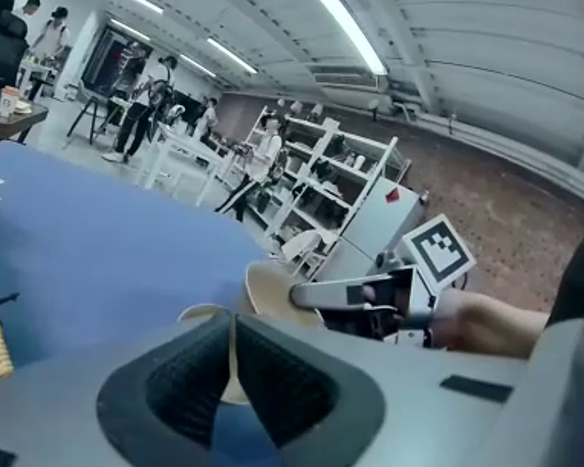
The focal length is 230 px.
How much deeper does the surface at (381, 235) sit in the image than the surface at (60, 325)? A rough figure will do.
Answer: Around 8 ft.
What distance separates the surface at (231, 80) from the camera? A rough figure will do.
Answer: Around 14 ft.
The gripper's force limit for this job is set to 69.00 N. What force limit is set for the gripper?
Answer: 69.00 N
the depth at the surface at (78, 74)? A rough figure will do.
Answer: Around 10 ft.
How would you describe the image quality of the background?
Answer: Soft and slightly blurry
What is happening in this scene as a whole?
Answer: A gripper is working over a blue-covered table, with tan objects at its fingertips and a second device bearing a black-and-white square marker beside it, next to a person's hand. Behind the table is a large indoor workspace with white shelving, a brick-like wall and several people standing around. Long strip lights run along the white ceiling.
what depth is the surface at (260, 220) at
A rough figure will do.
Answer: Around 13 ft.
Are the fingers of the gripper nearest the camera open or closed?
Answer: Closed or nearly closed at the tips
